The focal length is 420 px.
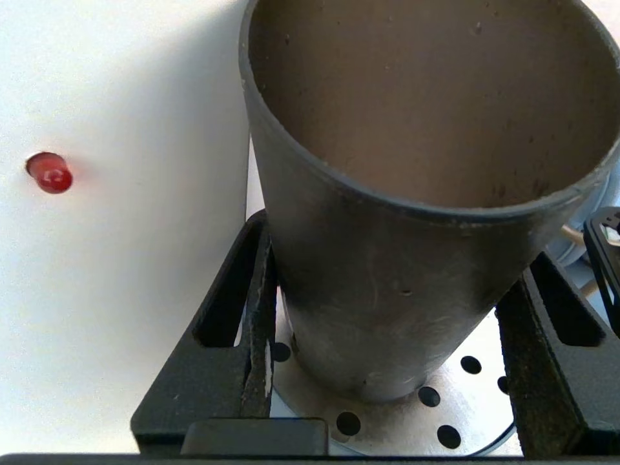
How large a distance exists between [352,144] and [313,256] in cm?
7.6

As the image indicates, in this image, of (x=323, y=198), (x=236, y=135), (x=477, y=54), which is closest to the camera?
(x=323, y=198)

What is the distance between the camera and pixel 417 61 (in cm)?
14.3

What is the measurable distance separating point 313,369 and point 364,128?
0.312 ft

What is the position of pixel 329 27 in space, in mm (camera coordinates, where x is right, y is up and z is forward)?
(6, 64, 131)

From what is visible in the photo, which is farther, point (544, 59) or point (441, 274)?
point (544, 59)

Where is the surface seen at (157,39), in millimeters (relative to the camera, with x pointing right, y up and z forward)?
(-27, 34, 77)

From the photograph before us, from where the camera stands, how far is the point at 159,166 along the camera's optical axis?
93 millimetres

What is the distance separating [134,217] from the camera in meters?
0.097

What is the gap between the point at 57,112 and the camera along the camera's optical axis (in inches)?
2.90

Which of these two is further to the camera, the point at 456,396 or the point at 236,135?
the point at 456,396

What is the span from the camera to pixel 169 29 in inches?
3.07

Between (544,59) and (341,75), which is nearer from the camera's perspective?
(544,59)

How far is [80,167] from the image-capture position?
82mm

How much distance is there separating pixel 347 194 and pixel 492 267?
0.039 metres

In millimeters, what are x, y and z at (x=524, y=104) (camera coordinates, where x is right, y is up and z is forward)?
(66, 39, 124)

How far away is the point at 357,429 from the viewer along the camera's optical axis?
0.144 metres

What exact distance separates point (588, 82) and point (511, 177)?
38 millimetres

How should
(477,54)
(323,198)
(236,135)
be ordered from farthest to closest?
1. (477,54)
2. (236,135)
3. (323,198)

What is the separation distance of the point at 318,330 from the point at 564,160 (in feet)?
0.289

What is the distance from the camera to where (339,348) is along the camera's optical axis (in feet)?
0.448

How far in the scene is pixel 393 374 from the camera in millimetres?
146

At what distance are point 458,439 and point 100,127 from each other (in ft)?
0.455
